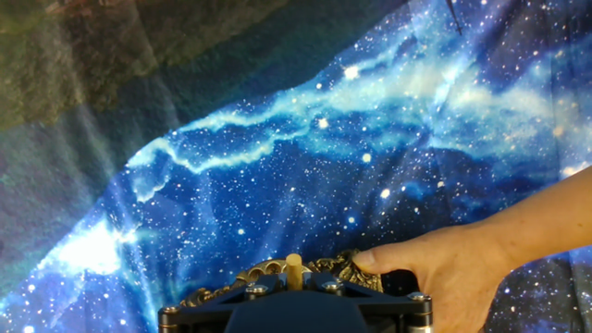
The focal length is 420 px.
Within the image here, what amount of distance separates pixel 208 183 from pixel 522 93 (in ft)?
0.956

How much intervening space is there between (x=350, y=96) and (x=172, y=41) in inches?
6.08

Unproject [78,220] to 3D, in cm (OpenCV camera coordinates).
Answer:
(-19.4, 4.3, 36.7)

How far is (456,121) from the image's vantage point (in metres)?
0.376

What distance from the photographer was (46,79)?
1.105ft

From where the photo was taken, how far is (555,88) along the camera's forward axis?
1.237 feet

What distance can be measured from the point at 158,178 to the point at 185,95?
0.076 m

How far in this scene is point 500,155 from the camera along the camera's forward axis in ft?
1.276

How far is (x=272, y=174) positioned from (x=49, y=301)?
9.24 inches

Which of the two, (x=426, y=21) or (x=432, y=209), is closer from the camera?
(x=426, y=21)

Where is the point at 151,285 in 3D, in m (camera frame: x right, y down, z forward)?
(-0.137, 0.105, 0.386)

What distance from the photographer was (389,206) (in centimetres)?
39.2

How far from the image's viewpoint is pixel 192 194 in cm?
37.1

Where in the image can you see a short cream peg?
[295, 268]

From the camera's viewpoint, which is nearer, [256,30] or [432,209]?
[256,30]

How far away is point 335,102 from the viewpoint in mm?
364

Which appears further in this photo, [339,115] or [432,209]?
[432,209]

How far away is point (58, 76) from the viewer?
13.26 inches
